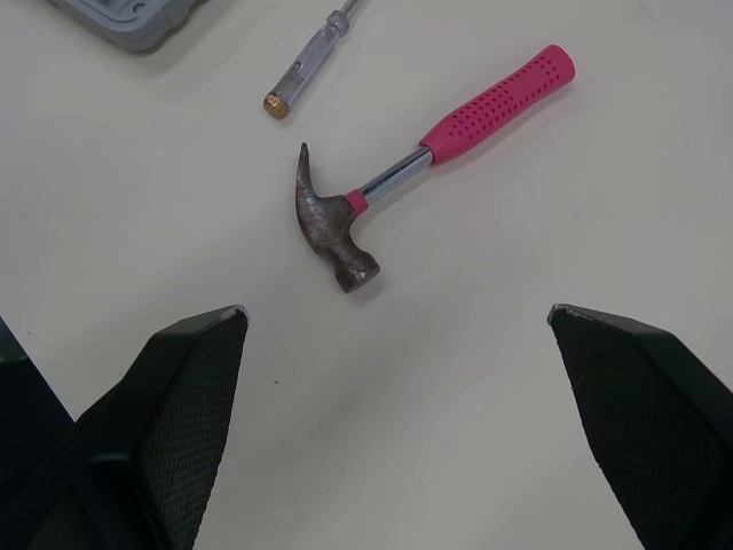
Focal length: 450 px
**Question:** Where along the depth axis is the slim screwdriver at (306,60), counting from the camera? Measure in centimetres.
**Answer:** Roughly 23.1cm from the viewpoint.

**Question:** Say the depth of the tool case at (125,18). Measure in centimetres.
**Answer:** That's 21.4cm.

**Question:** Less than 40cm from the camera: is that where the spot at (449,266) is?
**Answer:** Yes

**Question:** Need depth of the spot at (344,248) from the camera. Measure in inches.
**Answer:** Around 8.1in.

